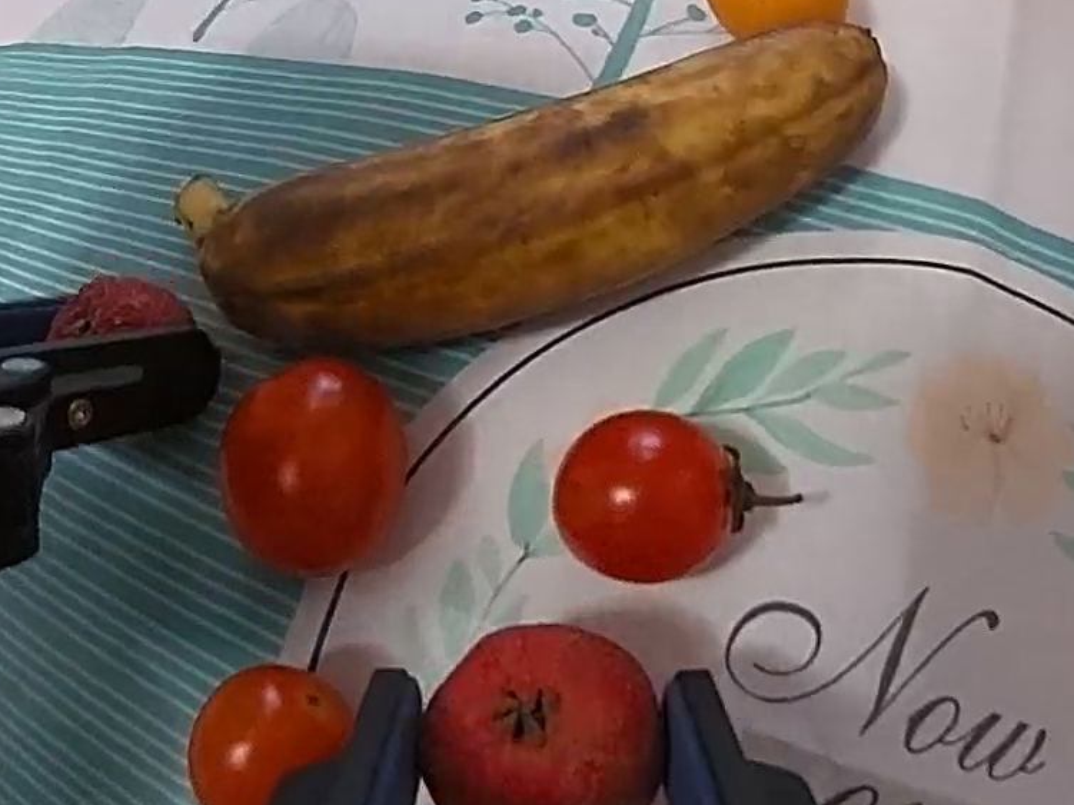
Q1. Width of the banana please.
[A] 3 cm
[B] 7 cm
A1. A

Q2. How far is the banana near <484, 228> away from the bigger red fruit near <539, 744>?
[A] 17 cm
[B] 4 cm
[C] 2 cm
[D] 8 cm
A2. D

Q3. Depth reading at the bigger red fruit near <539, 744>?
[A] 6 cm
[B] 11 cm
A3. B

